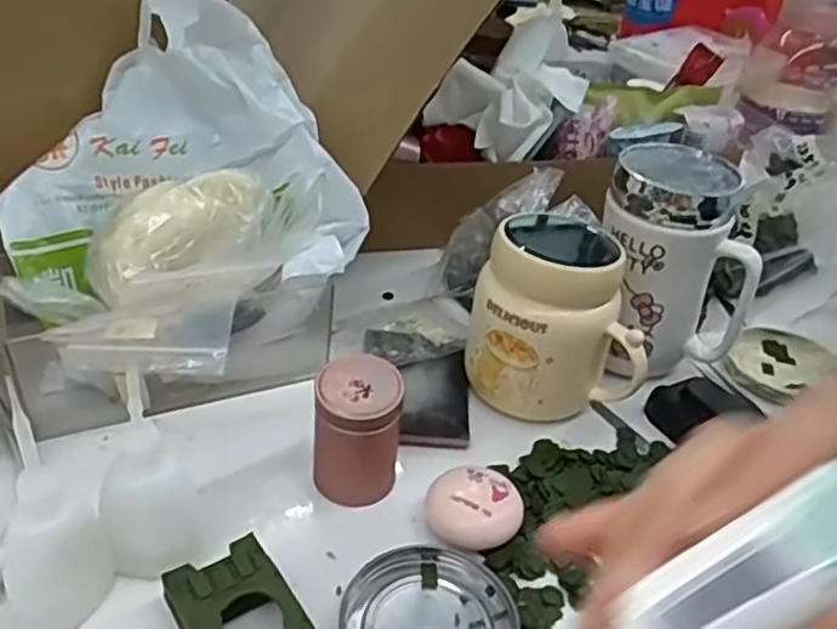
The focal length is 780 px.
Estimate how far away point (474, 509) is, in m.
0.392
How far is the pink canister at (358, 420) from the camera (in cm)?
40.7
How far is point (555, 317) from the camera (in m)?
0.427
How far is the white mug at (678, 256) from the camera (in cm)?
49.6
